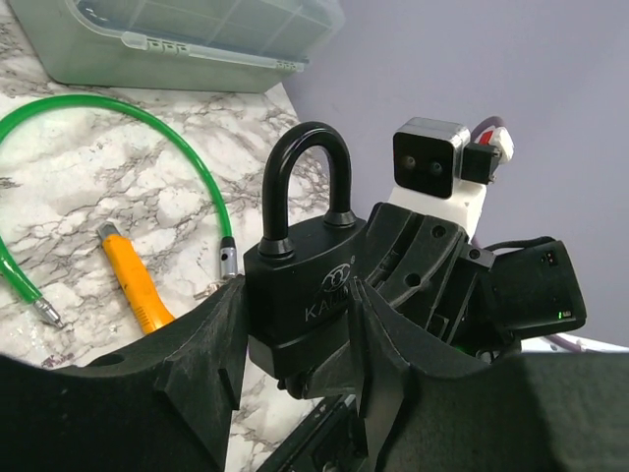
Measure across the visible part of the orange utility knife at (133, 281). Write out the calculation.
Actual span ≈ 3.0 cm
Endpoints: (121, 288), (148, 273)
Apparent span = sqrt((148 - 121)^2 + (288 - 273)^2) = 31 px
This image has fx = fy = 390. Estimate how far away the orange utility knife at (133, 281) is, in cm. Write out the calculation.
Depth = focal length * actual span / apparent span = 390 * 3.0 / 31 = 37.7 cm
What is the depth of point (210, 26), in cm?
45.7
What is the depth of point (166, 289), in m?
0.441
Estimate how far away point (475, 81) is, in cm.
66.2
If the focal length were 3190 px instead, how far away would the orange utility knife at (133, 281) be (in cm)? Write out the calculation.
Depth = focal length * actual span / apparent span = 3190 * 3.0 / 31 = 308.7 cm
